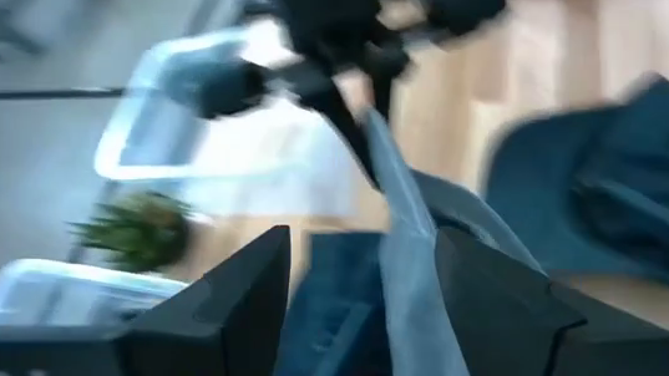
Prompt: Report the depth value at the spot at x=419, y=250. A rough figure will do.
Response: 190 mm

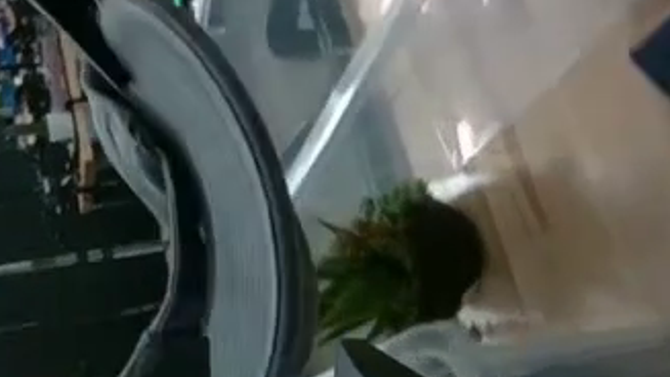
Prompt: Report the depth value at the spot at x=560, y=287. A rough figure will do.
Response: 412 mm

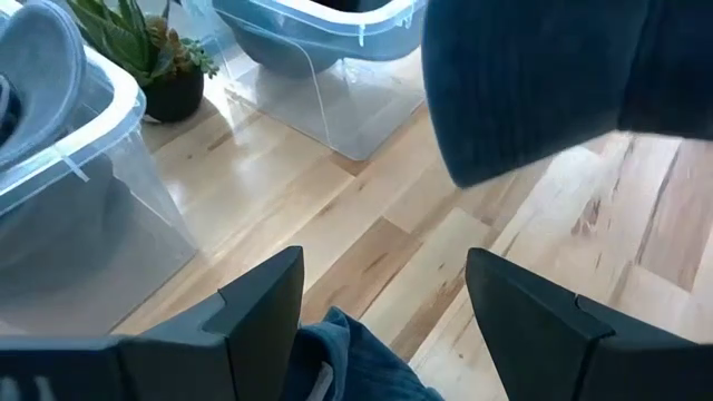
Prompt: Report the depth value at the spot at x=419, y=142. A rough figure will do.
Response: 366 mm

